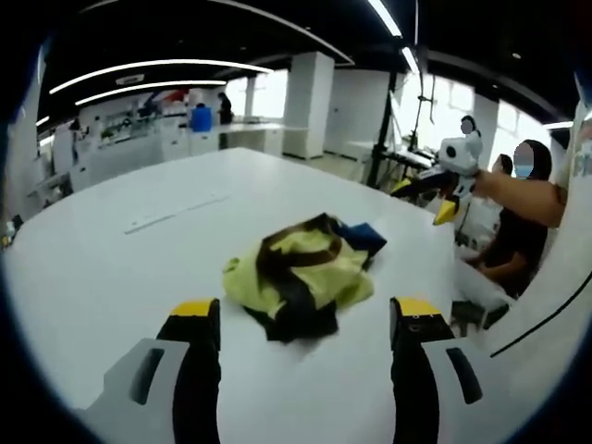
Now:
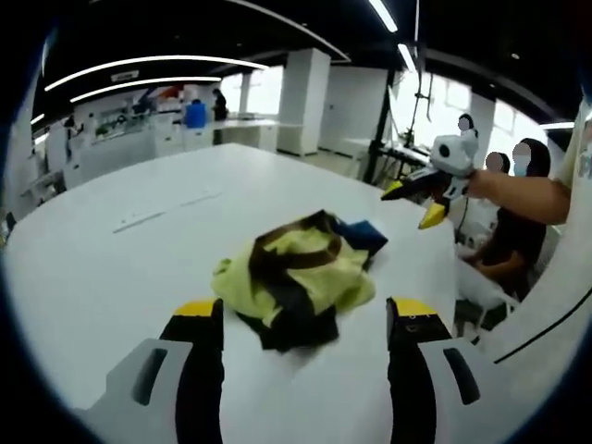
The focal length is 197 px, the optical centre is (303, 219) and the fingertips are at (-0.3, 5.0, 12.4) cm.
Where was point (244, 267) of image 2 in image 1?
[252, 266]
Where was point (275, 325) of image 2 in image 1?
[279, 317]
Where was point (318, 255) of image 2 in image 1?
[320, 255]
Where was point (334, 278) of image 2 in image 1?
[334, 276]
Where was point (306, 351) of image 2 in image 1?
[308, 342]
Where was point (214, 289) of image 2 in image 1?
[223, 285]
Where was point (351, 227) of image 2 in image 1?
[352, 229]
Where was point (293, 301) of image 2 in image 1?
[296, 296]
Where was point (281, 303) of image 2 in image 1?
[285, 298]
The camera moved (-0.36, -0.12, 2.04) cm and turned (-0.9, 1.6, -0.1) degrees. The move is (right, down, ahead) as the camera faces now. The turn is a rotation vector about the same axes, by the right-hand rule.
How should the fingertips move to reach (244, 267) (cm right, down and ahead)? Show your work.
Match in image 1: (252, 266)
Lens distortion: small
With the camera's turn undone = (252, 266) rotated by (0.9, -1.6, 0.1) degrees = (246, 263)
Shift in y = 263 - 267 = -4 px, too small to triangulate
Depth ≈ 22.2 cm
Right of the camera ≈ -7.0 cm
Down from the camera ≈ 5.8 cm
Offset = (right, down, depth) - fingertips = (-7.0, 5.8, 22.2) - (-0.3, 5.0, 12.4) = (-6.7, 0.8, 9.8) cm
Is that point where the fingertips would close? no
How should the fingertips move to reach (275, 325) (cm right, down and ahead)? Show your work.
Match in image 1: (279, 317)
Lens distortion: noticeable, but triangulation still works here
With the camera's turn undone = (279, 317) rotated by (0.9, -1.6, 0.1) degrees = (273, 313)
Shift in y = 313 - 325 = -12 px
Pixels from centre = 313 - 219 = 94 px
Depth = (focal length · move down - pixels from centre · move ahead) / shift = (197 · (-0.12) - 94 · 2.04) / (-12) = (-23.64 - 191.76) / (-12) = -215.4 / (-12) = 17.9 cm
Right of the camera ≈ -2.9 cm
Down from the camera ≈ 10.8 cm
Offset = (right, down, depth) - fingertips = (-2.9, 10.8, 17.9) - (-0.3, 5.0, 12.4) = (-2.6, 5.8, 5.5) cm
Is that point where the fingertips would close? no
